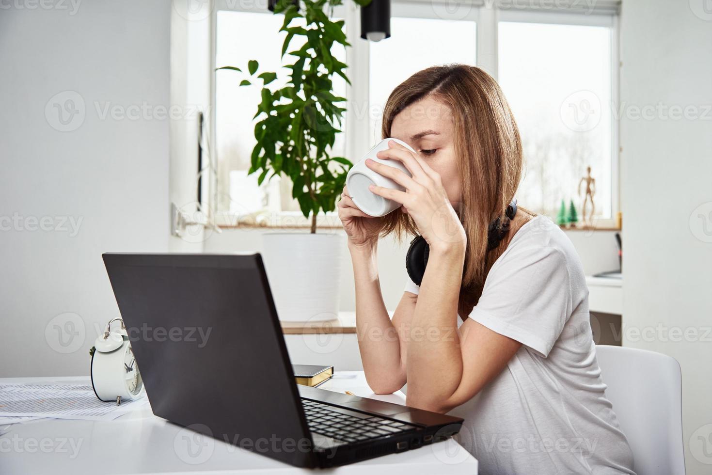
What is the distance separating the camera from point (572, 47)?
11.0ft

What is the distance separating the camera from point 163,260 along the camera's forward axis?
1.98 feet

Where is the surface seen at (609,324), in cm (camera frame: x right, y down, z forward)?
(144, 50, 326)

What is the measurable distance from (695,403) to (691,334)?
196mm

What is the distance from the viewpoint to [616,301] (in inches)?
103

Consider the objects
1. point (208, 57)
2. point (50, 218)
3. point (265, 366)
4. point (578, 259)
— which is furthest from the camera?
point (208, 57)

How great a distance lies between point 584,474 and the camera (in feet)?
2.81

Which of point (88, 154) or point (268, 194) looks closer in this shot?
point (88, 154)

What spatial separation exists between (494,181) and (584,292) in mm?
238

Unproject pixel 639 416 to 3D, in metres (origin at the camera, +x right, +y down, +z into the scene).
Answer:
(0.50, 0.32, 1.01)

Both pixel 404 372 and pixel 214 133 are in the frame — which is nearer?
pixel 404 372

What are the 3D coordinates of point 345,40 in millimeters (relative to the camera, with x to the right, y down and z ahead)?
(-36, -671, 1953)

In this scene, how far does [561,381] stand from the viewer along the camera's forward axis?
3.01 feet

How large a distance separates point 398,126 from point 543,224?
0.31 meters

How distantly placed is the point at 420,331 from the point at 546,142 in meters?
2.71

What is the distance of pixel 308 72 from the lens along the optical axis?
6.42 feet

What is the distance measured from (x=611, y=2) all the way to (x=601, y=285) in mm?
1710

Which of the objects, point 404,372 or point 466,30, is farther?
point 466,30

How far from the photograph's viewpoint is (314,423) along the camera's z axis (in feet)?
2.19

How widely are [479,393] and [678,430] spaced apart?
1.10 ft

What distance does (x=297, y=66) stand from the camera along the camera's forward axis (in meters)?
1.93

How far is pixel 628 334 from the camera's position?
195 cm

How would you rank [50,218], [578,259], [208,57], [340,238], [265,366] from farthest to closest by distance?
1. [208,57]
2. [340,238]
3. [50,218]
4. [578,259]
5. [265,366]
